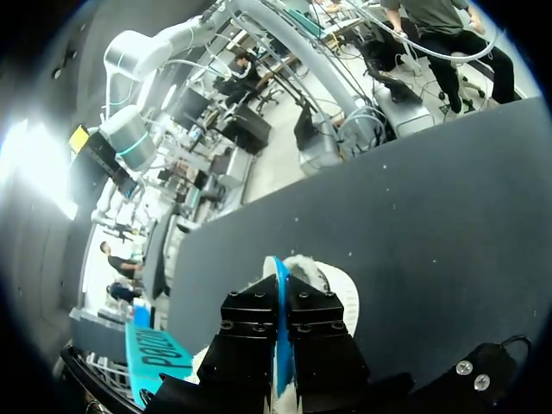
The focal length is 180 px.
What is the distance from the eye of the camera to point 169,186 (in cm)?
316.8

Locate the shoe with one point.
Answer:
[332, 280]

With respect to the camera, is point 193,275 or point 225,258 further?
point 193,275

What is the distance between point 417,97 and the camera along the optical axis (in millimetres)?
530

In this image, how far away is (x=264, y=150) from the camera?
206.9 cm

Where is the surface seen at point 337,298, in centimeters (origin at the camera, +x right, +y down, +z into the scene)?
(2.8, 4.3, 8.1)

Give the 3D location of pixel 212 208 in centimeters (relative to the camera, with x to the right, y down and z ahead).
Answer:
(-91.2, -5.4, 231.0)

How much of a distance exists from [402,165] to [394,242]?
0.083m

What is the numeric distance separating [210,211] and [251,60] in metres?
2.426

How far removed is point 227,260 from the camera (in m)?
0.317

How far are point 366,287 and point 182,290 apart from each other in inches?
19.31

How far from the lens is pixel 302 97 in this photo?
111.7 cm

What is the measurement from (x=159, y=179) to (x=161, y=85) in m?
2.845

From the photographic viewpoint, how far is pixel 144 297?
1.121m

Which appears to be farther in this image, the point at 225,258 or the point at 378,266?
the point at 225,258

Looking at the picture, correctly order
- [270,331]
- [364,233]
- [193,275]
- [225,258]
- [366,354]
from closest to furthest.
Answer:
[270,331] < [366,354] < [364,233] < [225,258] < [193,275]

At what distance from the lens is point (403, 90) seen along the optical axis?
1.788 ft

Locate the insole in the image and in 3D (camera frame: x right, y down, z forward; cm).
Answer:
[279, 269], at (-0.1, 3.7, 11.5)

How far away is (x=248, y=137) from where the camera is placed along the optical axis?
78.12 inches
